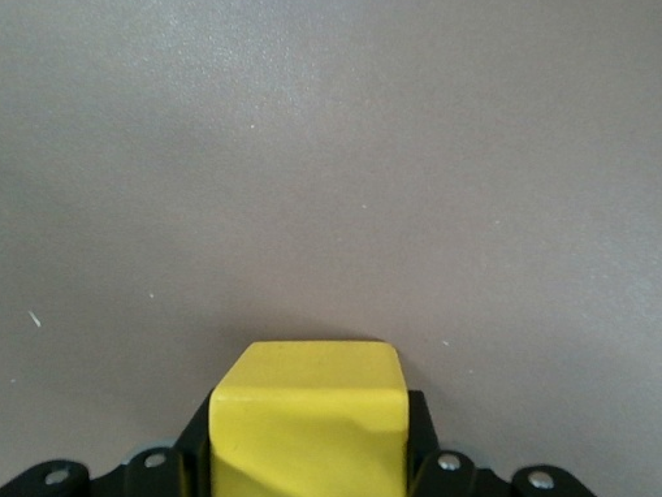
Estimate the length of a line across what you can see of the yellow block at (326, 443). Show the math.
Physical span ≈ 4.5 cm
Edge pixels: (212, 443), (406, 443)
Span in the image = 406 - 212 = 194 px
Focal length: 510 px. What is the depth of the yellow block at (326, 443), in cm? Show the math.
Depth = focal length * physical span / span in the image = 510 * 4.5 / 194 = 11.8 cm
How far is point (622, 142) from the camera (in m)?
0.162
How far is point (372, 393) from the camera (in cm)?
11.9
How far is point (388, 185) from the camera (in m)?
0.165
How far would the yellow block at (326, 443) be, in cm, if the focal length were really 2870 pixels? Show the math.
Depth = focal length * physical span / span in the image = 2870 * 4.5 / 194 = 66.6 cm
